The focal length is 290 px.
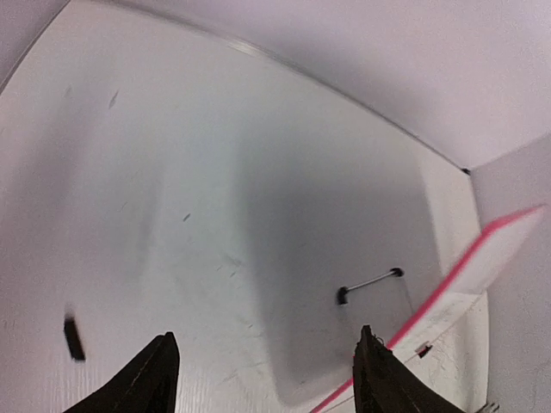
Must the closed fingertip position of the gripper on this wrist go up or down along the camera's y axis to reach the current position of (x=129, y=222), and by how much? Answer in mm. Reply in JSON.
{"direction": "up", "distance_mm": 30}

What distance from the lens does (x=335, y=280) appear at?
38.1 cm

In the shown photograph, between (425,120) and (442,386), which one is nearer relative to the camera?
(442,386)

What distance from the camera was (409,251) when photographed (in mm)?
476

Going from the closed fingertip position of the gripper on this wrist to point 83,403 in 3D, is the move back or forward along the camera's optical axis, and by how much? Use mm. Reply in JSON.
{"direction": "back", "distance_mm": 45}

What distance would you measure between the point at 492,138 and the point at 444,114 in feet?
0.676

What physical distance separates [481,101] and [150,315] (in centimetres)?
75.9

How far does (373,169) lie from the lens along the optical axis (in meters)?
0.491

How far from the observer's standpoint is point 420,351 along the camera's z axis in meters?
0.420

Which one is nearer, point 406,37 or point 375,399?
point 375,399

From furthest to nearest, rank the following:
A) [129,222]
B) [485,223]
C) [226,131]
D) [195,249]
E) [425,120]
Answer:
[485,223] → [425,120] → [226,131] → [195,249] → [129,222]

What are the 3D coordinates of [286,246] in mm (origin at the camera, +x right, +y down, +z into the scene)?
(23, 56, 359)

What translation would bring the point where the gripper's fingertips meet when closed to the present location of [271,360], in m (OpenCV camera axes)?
(0.004, 0.131, 0.209)

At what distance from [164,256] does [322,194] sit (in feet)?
0.772

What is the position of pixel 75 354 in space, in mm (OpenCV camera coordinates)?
(-182, 145, 210)

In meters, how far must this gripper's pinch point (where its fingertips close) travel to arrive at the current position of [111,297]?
0.219

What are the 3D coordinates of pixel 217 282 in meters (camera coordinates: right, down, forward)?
(-0.054, 0.087, 0.304)

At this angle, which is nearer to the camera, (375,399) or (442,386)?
(375,399)

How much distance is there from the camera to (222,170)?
34.9cm

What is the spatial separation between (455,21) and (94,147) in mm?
589

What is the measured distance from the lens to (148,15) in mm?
365

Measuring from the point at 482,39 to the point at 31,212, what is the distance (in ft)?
2.404

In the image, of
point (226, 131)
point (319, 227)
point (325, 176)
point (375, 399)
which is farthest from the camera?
point (325, 176)

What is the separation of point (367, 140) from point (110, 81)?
1.404 feet

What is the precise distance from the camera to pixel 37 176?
0.784 feet

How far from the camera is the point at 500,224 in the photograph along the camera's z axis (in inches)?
5.06

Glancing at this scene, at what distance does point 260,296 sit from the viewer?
0.323 meters
